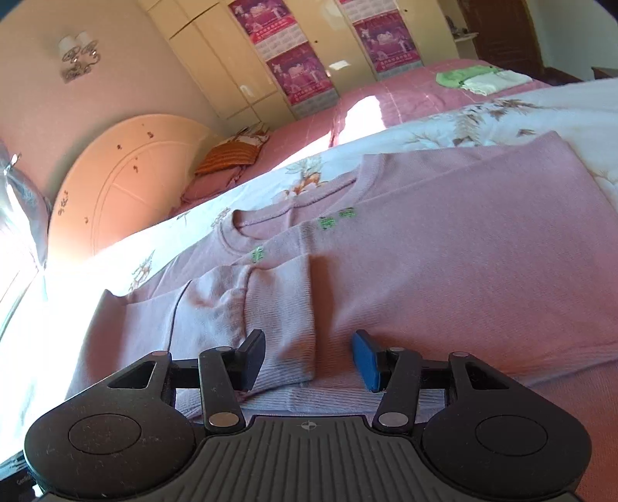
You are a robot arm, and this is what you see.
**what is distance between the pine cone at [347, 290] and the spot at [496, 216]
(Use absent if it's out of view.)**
absent

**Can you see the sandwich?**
No.

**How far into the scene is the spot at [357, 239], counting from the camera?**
Around 21.0 cm.

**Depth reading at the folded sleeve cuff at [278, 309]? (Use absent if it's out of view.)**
Around 19.7 cm.

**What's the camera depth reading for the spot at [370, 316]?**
Around 16.4 cm.

